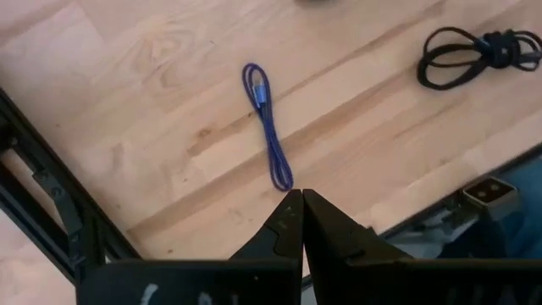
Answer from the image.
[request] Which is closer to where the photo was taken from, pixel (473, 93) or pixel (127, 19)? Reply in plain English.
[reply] It's pixel (127, 19).
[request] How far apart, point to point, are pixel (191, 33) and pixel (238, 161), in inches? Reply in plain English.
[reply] It's about 5.9 inches.
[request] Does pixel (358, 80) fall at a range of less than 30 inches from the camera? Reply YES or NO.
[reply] YES.
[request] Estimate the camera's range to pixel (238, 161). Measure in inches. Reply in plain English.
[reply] Its depth is about 13.1 inches.
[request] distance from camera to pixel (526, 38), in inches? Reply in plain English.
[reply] Approximately 12.6 inches.
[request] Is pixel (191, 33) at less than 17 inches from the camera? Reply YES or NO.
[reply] YES.
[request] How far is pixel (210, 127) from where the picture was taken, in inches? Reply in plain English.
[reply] Estimated at 12.6 inches.
